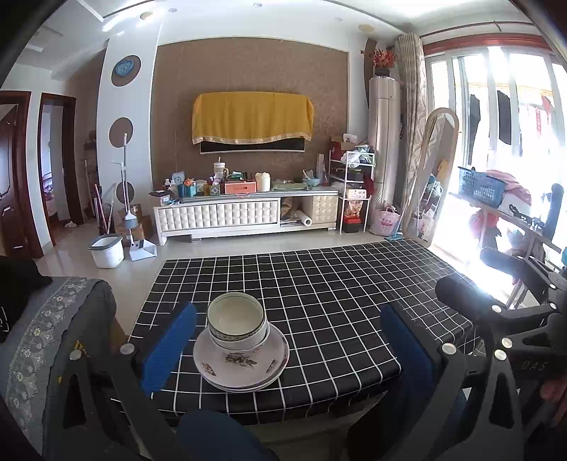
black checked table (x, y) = (337,291)
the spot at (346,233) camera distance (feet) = 7.1
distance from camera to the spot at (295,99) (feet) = 6.0
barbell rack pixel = can't see any barbell rack
